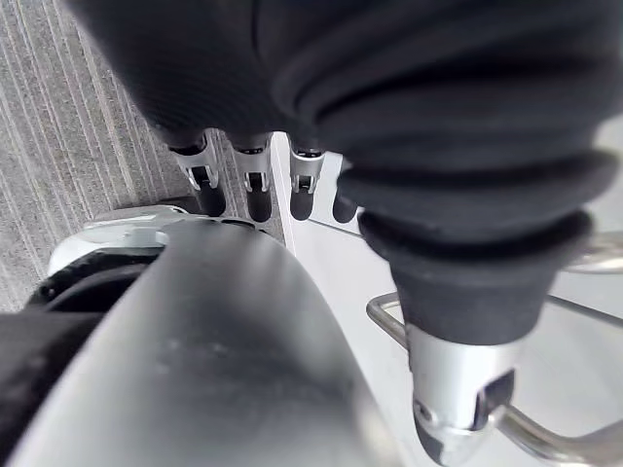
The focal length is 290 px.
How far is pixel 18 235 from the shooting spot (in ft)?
1.726

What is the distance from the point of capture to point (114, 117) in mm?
531

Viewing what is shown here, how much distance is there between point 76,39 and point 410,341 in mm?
695

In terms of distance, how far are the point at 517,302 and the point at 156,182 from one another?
0.641 m

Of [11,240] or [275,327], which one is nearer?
[275,327]

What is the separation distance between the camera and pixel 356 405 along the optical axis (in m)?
0.060

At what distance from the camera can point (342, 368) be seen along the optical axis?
66 mm

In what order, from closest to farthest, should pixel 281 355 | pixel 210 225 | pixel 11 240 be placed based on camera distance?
pixel 281 355, pixel 210 225, pixel 11 240

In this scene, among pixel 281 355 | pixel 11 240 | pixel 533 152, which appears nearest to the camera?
pixel 533 152

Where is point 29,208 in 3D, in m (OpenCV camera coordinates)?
(-0.518, -0.061, 0.523)

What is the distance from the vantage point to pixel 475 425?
68 millimetres

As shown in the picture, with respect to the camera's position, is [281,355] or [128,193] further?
[128,193]

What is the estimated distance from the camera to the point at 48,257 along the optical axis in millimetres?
546

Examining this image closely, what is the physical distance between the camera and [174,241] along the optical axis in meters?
0.095

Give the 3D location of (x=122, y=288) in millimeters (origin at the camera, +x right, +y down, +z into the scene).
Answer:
(-73, 17, 108)

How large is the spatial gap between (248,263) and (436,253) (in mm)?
53

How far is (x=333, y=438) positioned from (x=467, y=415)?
0.035 metres

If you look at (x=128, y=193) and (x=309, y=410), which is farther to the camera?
(x=128, y=193)

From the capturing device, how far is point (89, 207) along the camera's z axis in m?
0.549

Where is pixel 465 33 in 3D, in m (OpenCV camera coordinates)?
(0.016, -0.023, 0.033)

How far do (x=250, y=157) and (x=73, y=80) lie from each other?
22.61 inches

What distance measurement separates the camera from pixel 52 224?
0.538 metres

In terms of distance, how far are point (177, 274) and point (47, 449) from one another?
0.126 ft
